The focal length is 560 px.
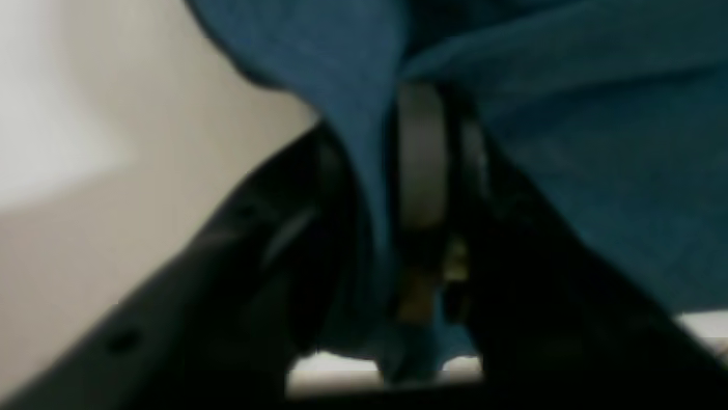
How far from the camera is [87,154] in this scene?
0.445ft

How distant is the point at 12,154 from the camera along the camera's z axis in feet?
0.461

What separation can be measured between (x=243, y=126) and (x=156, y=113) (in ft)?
0.069

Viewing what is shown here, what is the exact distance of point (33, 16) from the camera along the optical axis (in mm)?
128

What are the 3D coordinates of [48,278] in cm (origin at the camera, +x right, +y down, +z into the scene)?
(-8.0, 1.8, 14.9)

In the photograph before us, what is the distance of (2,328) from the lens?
0.158m

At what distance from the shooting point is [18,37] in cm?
13.1

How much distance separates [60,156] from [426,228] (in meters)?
0.094

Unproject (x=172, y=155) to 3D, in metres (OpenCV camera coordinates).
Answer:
(-0.043, -0.012, 0.131)

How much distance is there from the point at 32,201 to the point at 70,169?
0.048 feet

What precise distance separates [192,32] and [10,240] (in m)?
0.075

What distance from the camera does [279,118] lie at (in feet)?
0.396

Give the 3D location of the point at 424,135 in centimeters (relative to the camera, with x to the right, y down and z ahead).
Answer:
(1.0, -1.2, 9.4)

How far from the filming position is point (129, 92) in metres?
0.128

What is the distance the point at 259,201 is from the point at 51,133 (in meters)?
0.077

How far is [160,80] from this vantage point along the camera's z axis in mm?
125

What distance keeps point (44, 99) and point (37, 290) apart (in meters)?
0.050

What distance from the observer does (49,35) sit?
129mm
